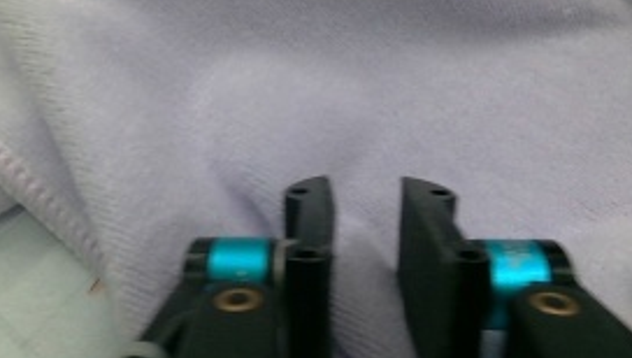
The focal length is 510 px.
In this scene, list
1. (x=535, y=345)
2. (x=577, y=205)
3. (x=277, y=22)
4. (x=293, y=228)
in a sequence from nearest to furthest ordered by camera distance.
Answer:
1. (x=535, y=345)
2. (x=293, y=228)
3. (x=577, y=205)
4. (x=277, y=22)

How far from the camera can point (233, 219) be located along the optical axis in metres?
0.101

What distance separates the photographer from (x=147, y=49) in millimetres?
116

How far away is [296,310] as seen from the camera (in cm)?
7.4

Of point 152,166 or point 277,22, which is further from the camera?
point 277,22

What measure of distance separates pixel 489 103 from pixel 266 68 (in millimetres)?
56

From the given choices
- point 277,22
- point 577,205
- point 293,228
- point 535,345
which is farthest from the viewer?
point 277,22

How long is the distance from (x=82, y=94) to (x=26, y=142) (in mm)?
15

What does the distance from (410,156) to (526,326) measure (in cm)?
5.6

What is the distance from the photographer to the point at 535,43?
0.462 ft

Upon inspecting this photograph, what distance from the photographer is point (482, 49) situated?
5.41 inches

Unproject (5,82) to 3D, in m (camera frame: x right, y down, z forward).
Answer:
(-0.068, -0.021, 0.111)

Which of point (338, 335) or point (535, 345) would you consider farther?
point (338, 335)

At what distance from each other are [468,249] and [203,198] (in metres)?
0.052

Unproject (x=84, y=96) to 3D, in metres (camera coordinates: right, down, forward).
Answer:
(-0.046, -0.016, 0.100)

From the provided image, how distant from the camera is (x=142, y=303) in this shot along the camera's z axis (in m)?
0.089

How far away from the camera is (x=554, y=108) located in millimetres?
128

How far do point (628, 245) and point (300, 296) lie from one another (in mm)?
72

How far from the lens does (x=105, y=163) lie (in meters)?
0.096

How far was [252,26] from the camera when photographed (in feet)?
0.426

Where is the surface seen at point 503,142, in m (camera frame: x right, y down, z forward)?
(0.044, -0.008, 0.120)

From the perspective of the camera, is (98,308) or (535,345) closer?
(535,345)

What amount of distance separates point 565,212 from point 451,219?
0.040 meters
